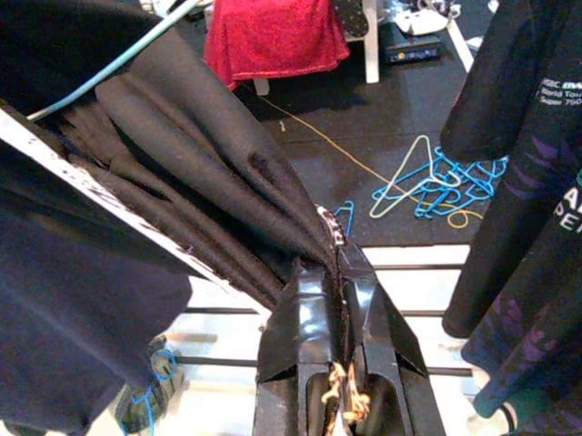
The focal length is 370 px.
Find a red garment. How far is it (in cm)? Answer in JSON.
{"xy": [259, 38], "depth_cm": 111.0}
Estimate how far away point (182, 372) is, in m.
0.829
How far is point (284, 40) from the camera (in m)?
1.103
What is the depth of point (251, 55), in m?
1.139
